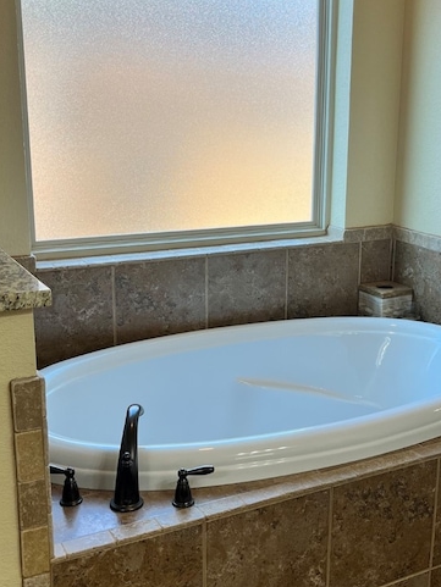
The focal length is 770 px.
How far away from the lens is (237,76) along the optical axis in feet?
9.22

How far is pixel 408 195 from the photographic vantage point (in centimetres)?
296

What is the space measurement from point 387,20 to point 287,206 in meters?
0.80

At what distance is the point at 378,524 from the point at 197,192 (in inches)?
54.7

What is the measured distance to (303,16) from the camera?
288cm

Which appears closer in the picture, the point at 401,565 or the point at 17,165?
the point at 401,565

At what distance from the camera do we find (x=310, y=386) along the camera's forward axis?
109 inches

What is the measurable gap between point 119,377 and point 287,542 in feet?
2.89

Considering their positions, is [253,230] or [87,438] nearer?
[87,438]

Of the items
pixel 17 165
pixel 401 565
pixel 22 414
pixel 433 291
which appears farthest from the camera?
pixel 433 291

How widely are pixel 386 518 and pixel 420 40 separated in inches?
70.1

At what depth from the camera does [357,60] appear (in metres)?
2.84

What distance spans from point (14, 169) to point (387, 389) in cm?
146

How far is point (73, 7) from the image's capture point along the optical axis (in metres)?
2.50

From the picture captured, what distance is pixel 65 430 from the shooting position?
2204 mm

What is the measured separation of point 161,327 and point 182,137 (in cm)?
68

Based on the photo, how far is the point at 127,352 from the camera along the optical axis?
2.51 metres

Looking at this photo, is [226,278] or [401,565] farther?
[226,278]

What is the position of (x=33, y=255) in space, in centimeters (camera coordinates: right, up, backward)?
(-59, 12, -250)

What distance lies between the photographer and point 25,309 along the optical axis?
1.38 m

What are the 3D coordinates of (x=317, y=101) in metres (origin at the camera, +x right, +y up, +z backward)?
(0.38, 0.75, -2.97)

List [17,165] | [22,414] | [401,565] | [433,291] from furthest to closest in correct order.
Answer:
[433,291] → [17,165] → [401,565] → [22,414]

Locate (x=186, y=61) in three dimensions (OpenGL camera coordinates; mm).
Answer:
(-117, 810, -2701)
